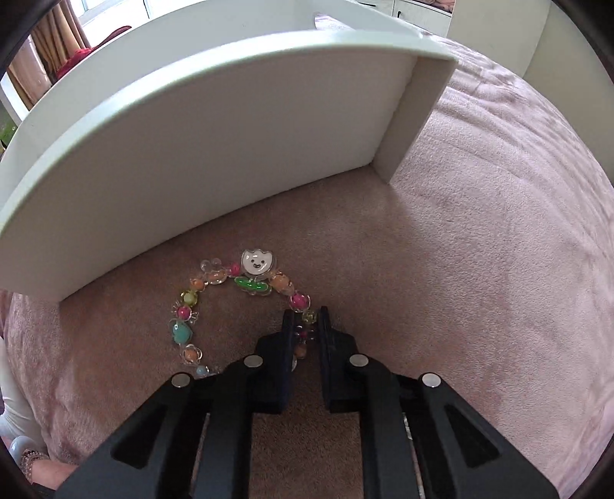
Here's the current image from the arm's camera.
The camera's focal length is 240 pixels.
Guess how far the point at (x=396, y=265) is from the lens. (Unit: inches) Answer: 4.7
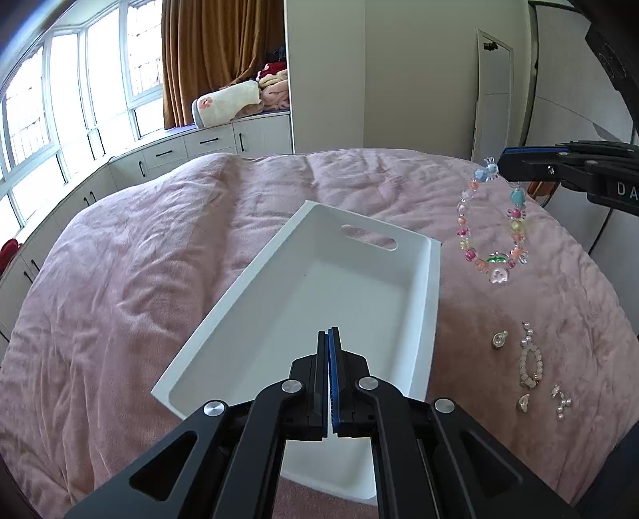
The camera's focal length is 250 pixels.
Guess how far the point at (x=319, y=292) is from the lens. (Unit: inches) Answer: 13.4
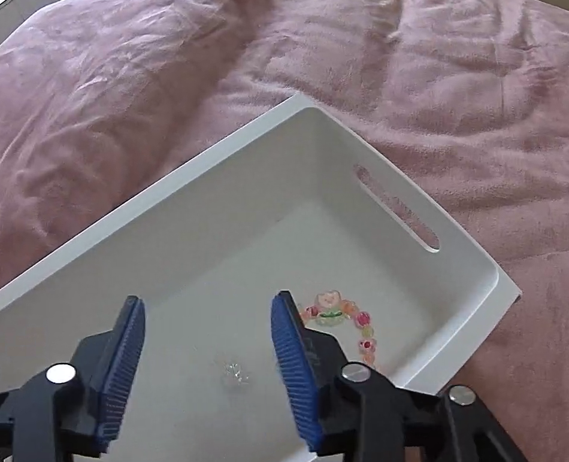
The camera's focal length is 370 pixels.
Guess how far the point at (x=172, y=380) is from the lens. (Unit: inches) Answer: 9.6
